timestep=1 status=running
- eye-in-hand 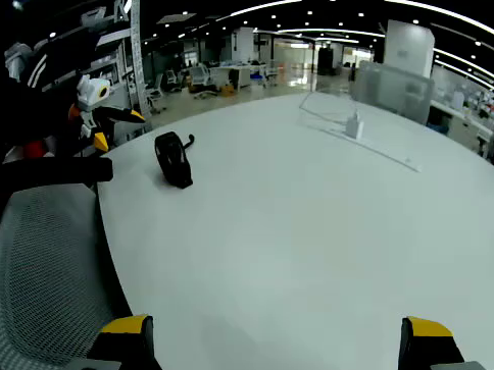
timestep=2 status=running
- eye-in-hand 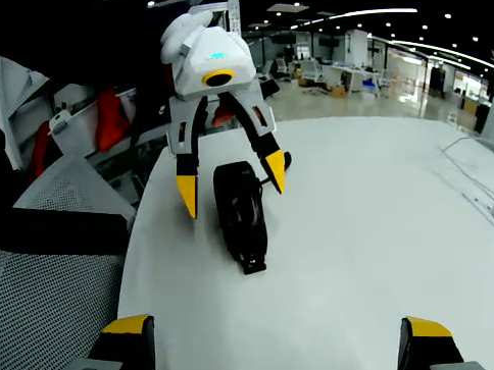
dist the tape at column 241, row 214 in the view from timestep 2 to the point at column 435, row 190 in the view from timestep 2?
0.323 metres.
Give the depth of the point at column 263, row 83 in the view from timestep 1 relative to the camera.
4.359 metres.
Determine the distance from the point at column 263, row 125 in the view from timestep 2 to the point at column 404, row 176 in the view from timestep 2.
0.268 metres.
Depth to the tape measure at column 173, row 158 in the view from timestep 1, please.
0.373 metres.
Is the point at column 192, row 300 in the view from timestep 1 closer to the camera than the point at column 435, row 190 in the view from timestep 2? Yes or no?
Yes.
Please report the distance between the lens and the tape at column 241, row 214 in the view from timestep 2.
0.208 metres.
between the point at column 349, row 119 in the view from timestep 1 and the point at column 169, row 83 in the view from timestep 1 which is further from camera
The point at column 169, row 83 in the view from timestep 1.
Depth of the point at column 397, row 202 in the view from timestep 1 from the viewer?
0.293 metres.
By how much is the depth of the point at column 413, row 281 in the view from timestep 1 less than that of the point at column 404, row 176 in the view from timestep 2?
0.123 metres.
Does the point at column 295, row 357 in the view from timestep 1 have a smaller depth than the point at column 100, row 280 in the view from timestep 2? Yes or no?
Yes.
